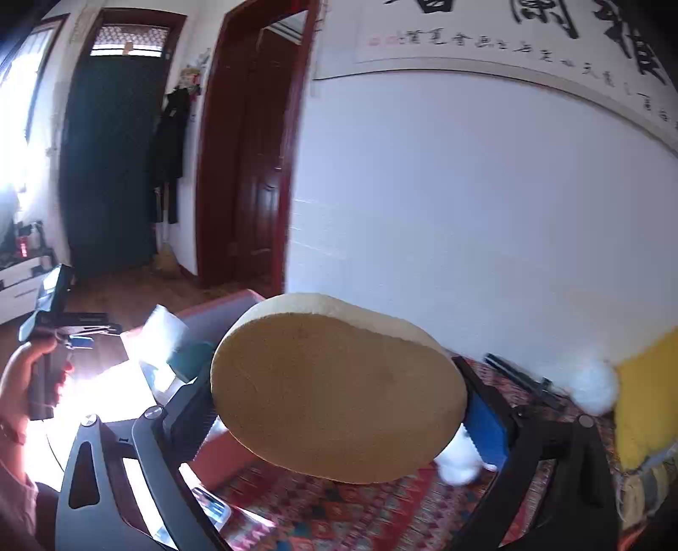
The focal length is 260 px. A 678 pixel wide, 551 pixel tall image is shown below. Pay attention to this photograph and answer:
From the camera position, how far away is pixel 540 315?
59.2 cm

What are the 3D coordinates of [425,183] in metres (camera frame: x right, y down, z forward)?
(0.273, -0.290, 0.716)

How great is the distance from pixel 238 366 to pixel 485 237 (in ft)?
2.463

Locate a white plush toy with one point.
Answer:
(458, 458)

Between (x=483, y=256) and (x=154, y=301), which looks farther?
(x=154, y=301)

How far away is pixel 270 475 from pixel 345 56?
1222mm

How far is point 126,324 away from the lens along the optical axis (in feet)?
4.142

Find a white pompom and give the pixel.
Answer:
[593, 386]

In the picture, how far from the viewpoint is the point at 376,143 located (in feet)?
2.519

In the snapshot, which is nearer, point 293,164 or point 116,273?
point 293,164

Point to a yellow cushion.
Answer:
(644, 403)

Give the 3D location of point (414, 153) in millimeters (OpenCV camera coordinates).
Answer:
(245, -388, 706)

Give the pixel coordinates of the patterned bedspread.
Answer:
(339, 513)

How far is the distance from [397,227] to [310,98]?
0.625 m

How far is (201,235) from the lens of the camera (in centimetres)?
156.8

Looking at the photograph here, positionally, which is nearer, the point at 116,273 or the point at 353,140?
the point at 353,140

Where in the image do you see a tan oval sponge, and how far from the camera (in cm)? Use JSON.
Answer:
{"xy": [335, 390], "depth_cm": 8.2}

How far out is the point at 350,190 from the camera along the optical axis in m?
0.868

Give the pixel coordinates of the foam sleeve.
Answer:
(163, 335)

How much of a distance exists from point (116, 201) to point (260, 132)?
4.430ft

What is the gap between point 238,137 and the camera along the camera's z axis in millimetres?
1480

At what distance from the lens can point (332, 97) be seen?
801mm

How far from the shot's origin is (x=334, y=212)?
928mm
